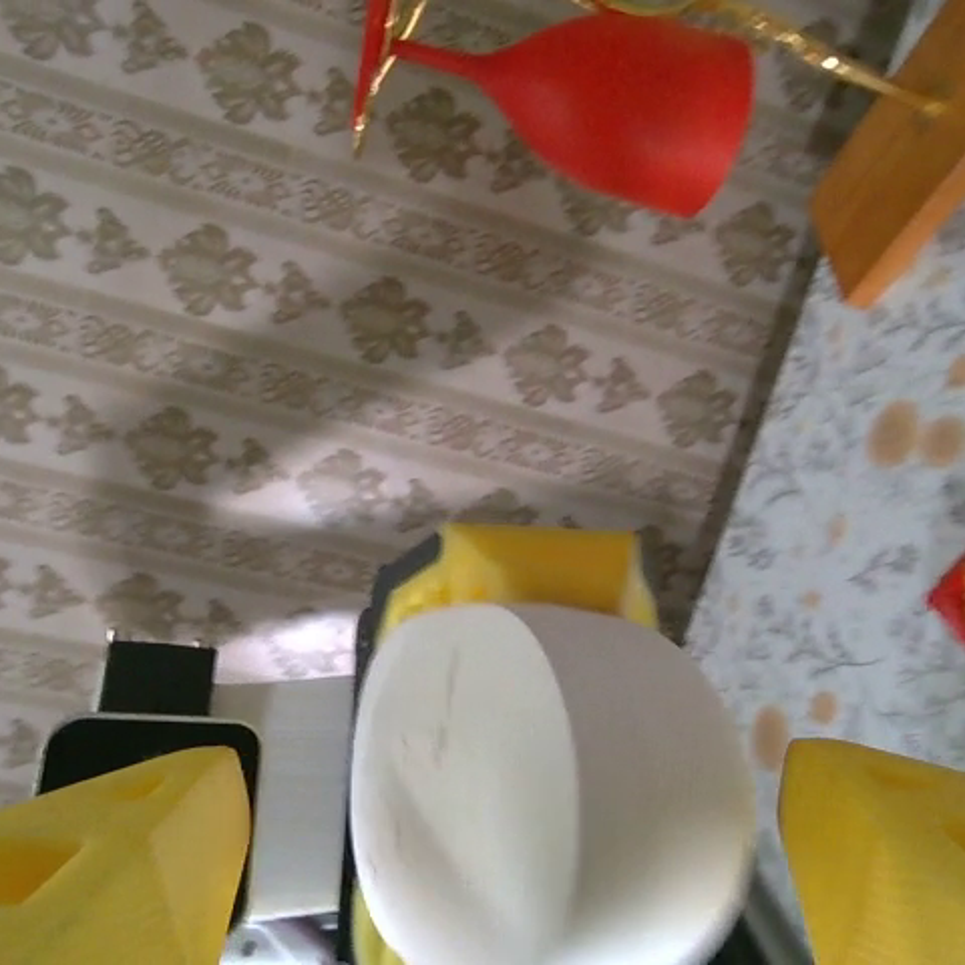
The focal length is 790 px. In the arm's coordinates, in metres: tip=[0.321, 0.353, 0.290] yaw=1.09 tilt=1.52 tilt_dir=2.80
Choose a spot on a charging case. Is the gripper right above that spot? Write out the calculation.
Charging case: pixel (547, 775)
Going straight down, the gripper lands at: (514, 781)
Error right in the picture ≈ 0.021 m
Error up in the picture ≈ -0.014 m
Picture right, in the arm's axes = (cos(yaw), sin(yaw)) = (cos(1.09), sin(1.09)) = (0.462, 0.887)
Picture up, in the arm's axes = (-sin(yaw), cos(yaw)) = (-0.887, 0.462)
Move = error right * picture right + error up * picture up = 0.021 * (0.462, 0.887) + (-0.014) * (-0.887, 0.462) = (0.022, 0.012) m
Goal = tip + move = (0.321, 0.353) + (0.022, 0.012) = (0.343, 0.365) m
Length of the move = sqrt(0.022^2 + 0.012^2) = 0.025 m
Lined up (within 0.02 m)? 0.025 >= 0.02, so no
